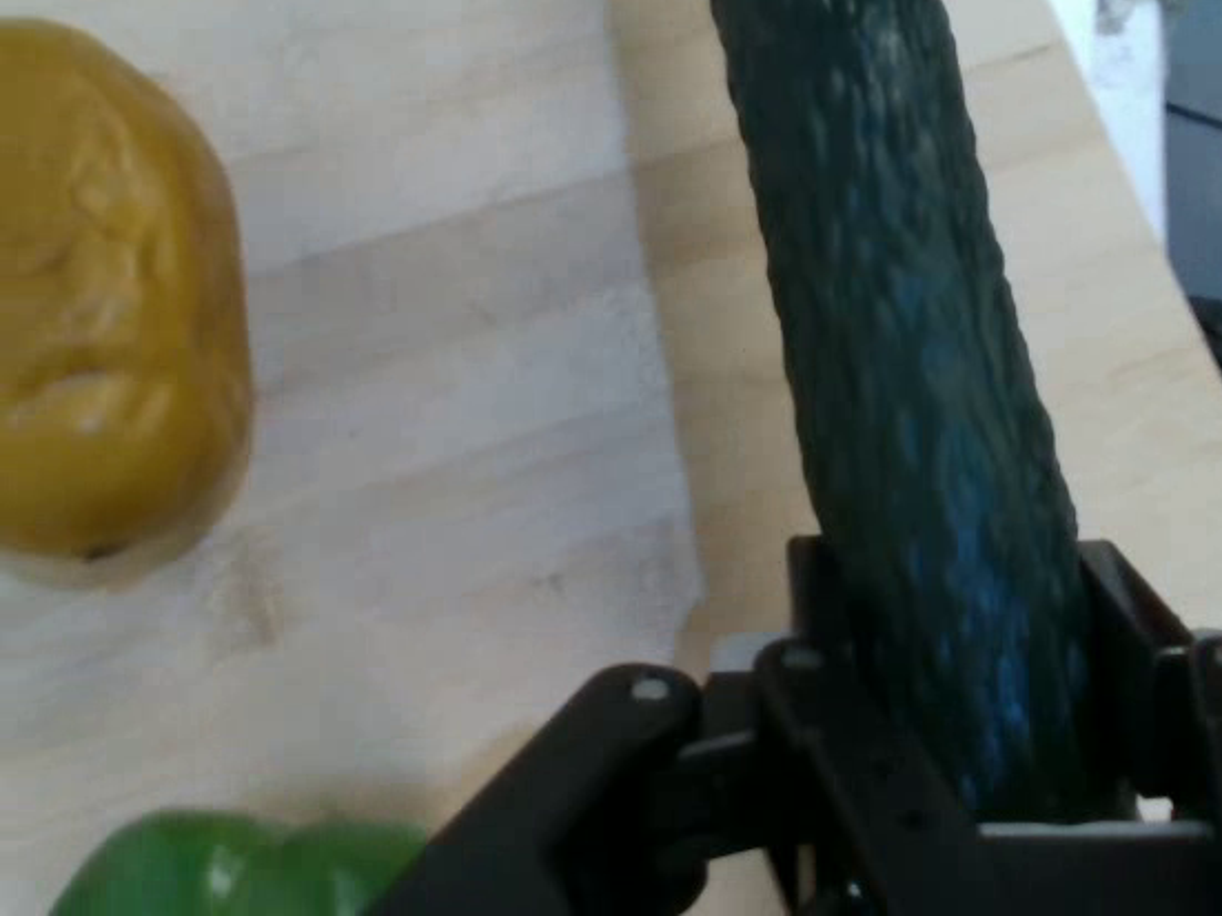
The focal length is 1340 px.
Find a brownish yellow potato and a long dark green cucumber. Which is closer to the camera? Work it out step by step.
Brownish yellow potato: pixel (100, 307), depth ≈ 20.5 cm
Long dark green cucumber: pixel (888, 296), depth ≈ 16.6 cm
Compare the depths: 16.6 < 20.5
Closer: long dark green cucumber
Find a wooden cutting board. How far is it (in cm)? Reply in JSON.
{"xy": [446, 409], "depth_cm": 26.2}
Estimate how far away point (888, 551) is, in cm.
16.1
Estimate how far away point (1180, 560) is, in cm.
26.9
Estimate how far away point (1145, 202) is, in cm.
30.4
